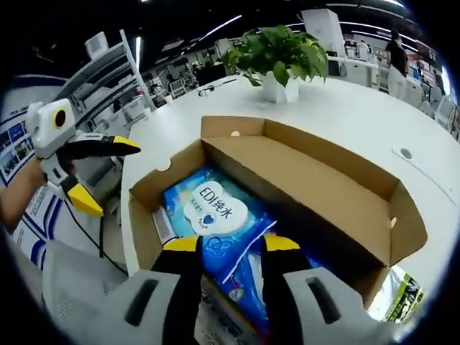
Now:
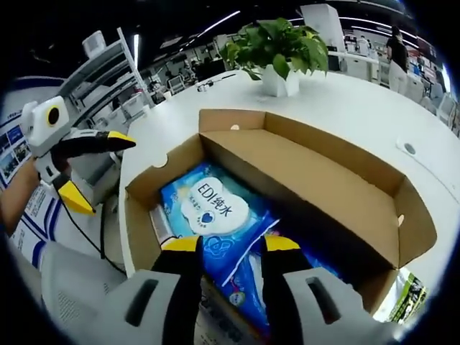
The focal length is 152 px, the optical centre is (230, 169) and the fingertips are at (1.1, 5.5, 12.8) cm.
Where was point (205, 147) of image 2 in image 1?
[206, 152]
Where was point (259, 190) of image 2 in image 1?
[256, 193]
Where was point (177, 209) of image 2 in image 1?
[179, 211]
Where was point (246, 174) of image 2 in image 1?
[246, 178]
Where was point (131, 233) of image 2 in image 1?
[135, 233]
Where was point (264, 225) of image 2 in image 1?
[262, 227]
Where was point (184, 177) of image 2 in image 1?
[186, 180]
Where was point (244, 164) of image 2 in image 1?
[242, 168]
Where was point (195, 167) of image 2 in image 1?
[197, 171]
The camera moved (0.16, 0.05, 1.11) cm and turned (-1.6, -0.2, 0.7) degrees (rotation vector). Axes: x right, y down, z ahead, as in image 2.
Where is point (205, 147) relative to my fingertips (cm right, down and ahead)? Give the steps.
In image 1: (206, 152)
Lens distortion: small
With the camera's turn undone = (206, 152) rotated by (1.6, 0.2, -0.7) degrees = (206, 148)
Disparity in x = 206 − 205 = 1 px, too small to triangulate
Depth by eye ≈ 24.3 cm
Right of the camera ≈ -4.2 cm
Down from the camera ≈ -3.6 cm
From the fingertips = (right, down, depth) − fingertips = (-4.2, -3.6, 24.3) − (1.1, 5.5, 12.8) = (-5.3, -9.1, 11.5) cm
Is that point where the fingertips would close? no
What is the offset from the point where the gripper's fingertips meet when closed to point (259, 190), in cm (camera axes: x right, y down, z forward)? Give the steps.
In image 1: (256, 193)
Lens distortion: small
With the camera's turn undone = (256, 193) rotated by (1.6, 0.2, -0.7) degrees = (257, 188)
Disparity in x = 257 − 259 = -2 px, too small to triangulate
Depth by eye ≈ 16.1 cm
Right of the camera = (x − centre x) × depth ÷ focal length = (259 − 230) × 16.1 ÷ 152 = 3.1 cm
Down from the camera = (y − centre y) × depth ÷ focal length = (190 − 169) × 16.1 ÷ 152 = 2.2 cm
From the fingertips = (right, down, depth) − fingertips = (3.1, 2.2, 16.1) − (1.1, 5.5, 12.8) = (2.0, -3.3, 3.3) cm
Is that point where the fingertips would close? no
